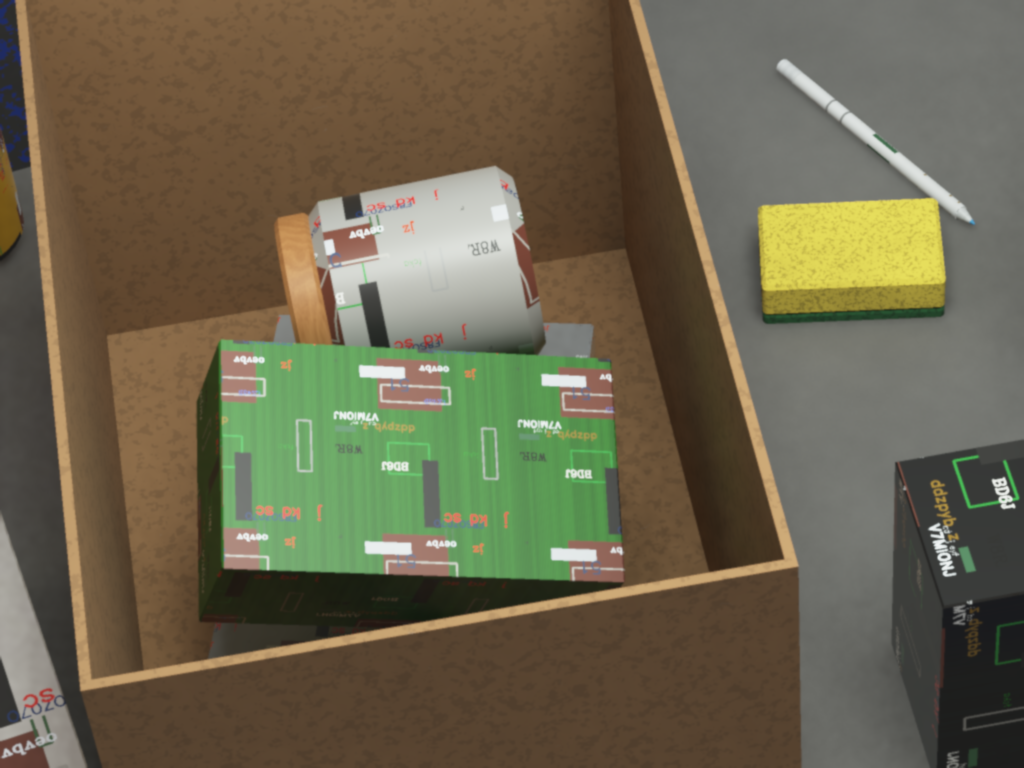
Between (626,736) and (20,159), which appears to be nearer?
(626,736)

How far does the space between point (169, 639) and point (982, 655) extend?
36.7 cm

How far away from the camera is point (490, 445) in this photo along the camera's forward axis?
1.375 m

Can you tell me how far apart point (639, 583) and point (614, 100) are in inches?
8.94

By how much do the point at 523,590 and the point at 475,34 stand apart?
27.6cm

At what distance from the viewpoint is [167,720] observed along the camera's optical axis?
3.993 ft

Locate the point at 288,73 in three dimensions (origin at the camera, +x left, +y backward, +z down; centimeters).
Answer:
(10.0, -150.3, -13.8)

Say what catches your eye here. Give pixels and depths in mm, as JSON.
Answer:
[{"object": "sponge", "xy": [851, 261], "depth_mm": 1573}, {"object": "pen", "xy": [874, 141], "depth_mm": 1651}]

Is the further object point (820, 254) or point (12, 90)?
point (12, 90)

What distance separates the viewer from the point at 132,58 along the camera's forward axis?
1.482 metres

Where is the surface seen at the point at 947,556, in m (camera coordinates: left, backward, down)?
(-0.172, -1.330, 0.068)

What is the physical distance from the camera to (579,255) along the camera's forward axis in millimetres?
1619

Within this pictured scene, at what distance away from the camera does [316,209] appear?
1421 mm

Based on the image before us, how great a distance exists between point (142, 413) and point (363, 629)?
18.3cm

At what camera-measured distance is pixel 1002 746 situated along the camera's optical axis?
139.1 centimetres

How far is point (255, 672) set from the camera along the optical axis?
1.205m

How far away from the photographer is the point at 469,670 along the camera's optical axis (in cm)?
122.4
